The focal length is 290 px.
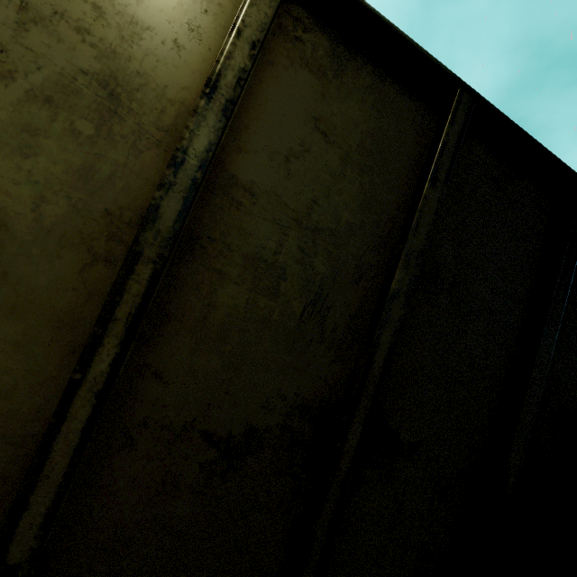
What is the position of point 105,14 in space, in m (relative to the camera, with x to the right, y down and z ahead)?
(-0.73, -1.09, 1.15)

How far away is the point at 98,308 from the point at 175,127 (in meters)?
0.81

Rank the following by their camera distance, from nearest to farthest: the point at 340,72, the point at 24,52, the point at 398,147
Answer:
the point at 24,52 → the point at 340,72 → the point at 398,147

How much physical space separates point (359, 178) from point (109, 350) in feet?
4.52

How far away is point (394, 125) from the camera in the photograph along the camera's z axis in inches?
61.5

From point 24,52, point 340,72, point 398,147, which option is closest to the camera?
point 24,52

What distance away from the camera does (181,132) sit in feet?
4.04

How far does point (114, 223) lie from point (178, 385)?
2.35ft

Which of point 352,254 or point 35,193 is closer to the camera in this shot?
point 35,193

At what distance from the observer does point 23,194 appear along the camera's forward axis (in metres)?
1.07

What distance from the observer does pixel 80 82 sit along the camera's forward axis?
3.67 ft

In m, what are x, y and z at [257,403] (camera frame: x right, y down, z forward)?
(-0.14, 0.53, 1.33)

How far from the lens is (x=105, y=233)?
115cm

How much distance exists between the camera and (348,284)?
4.85 ft

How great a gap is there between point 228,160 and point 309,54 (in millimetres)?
690

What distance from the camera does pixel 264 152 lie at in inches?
52.9

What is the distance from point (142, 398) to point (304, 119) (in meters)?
1.46

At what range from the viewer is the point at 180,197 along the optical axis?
1157mm

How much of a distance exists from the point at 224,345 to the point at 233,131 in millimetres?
965

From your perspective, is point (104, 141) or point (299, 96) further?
point (299, 96)

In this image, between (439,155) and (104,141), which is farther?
(439,155)

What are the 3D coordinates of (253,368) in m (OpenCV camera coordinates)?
(-0.16, 0.37, 1.33)

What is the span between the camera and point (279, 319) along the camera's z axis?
1.37m
